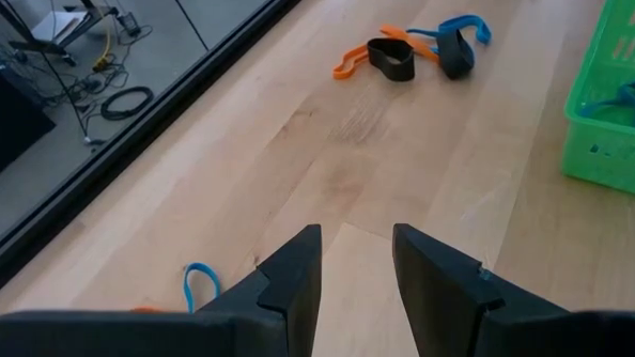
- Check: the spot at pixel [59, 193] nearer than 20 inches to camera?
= yes
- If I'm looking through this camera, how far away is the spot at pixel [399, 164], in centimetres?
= 25.1
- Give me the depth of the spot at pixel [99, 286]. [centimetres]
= 24.1
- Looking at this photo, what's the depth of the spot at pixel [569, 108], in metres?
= 0.178
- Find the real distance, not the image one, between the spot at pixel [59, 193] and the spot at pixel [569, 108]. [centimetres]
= 36.5
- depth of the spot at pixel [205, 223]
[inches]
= 10.0
